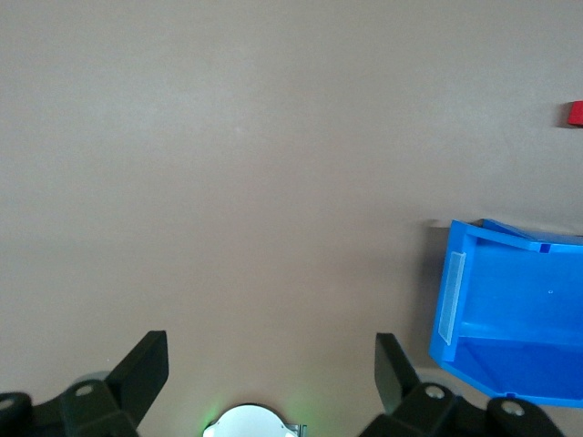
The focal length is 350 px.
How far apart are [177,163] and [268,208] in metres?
0.171

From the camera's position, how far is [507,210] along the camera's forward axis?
1.918ft

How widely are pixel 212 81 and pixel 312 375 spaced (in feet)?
1.800

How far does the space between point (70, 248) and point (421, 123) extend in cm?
64.7

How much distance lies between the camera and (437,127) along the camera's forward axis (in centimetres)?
56.5

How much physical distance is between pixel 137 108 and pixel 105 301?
35.5 cm

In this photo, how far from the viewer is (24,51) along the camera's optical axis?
574 mm

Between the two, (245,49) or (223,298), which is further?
(223,298)

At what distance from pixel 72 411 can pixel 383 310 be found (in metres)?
0.585

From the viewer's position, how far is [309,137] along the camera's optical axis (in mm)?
577

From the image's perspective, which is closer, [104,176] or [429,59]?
[429,59]

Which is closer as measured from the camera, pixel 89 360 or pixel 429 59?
pixel 429 59

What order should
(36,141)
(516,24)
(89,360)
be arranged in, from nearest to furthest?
1. (516,24)
2. (36,141)
3. (89,360)

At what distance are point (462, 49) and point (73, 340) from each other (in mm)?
853

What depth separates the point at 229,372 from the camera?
66.6cm

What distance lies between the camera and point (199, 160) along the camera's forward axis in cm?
59.3

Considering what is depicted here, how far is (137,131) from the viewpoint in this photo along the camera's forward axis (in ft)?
1.930

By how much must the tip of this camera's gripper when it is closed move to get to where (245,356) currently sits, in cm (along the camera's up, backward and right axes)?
(-18.8, -49.4, -8.1)

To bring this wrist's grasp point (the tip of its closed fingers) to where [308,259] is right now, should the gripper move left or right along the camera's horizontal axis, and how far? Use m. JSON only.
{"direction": "right", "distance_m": 0.035}

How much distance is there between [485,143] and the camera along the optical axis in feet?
1.858

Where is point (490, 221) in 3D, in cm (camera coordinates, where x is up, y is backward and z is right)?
(0.1, -57.5, 32.2)

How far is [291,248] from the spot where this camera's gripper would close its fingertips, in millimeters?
450

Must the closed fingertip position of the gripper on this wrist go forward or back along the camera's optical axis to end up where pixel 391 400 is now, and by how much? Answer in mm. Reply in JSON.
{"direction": "back", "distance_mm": 41}

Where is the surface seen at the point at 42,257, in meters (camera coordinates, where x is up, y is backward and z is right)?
(-0.064, -0.640, -0.461)

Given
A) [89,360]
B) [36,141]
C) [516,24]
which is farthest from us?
[89,360]

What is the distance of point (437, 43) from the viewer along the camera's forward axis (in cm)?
54.2

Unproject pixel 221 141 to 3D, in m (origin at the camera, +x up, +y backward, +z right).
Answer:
(0.134, -0.585, -0.120)
